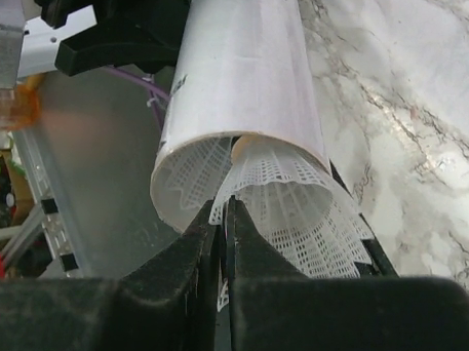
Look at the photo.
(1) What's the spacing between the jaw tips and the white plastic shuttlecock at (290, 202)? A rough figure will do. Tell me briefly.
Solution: approx 0.03 meters
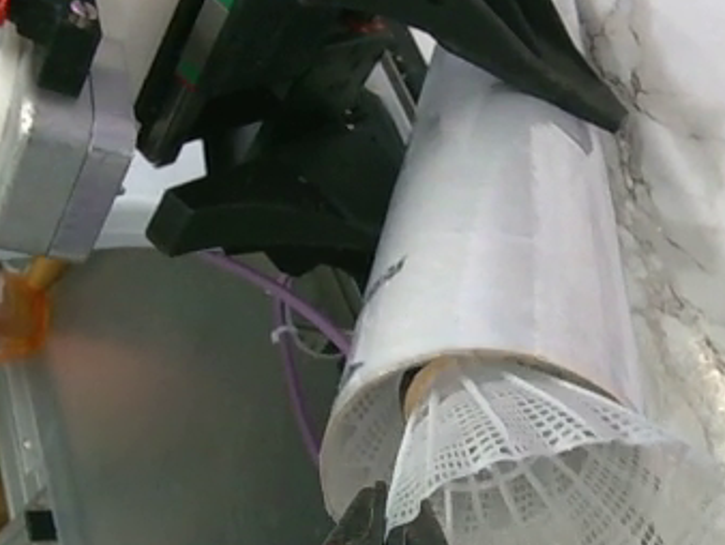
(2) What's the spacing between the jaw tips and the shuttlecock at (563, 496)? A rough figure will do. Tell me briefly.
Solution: approx 0.04 meters
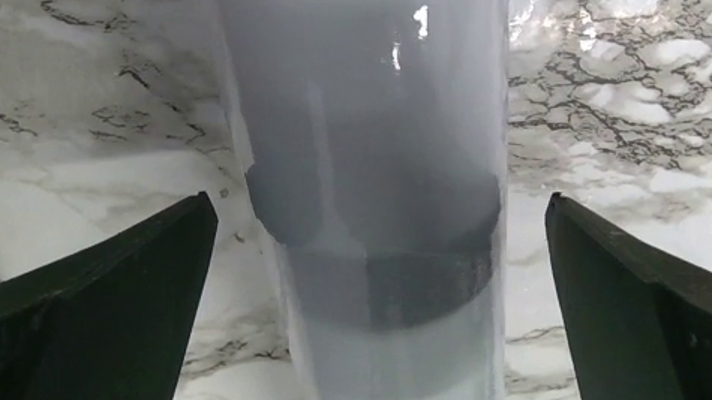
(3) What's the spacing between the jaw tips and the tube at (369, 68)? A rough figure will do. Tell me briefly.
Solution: approx 0.05 meters
